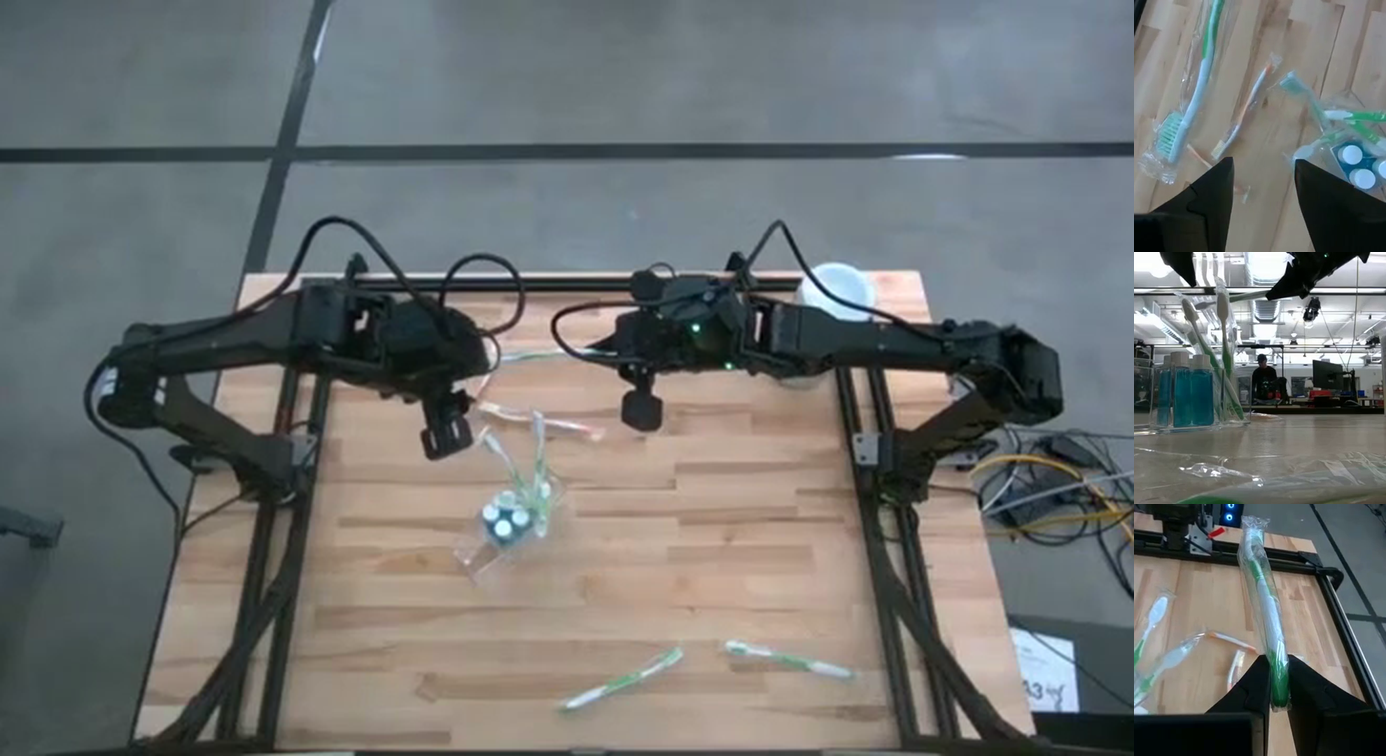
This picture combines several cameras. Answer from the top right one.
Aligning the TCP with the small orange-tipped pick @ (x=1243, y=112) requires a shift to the left.
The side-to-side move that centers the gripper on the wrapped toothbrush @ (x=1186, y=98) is 11.1 centimeters left.
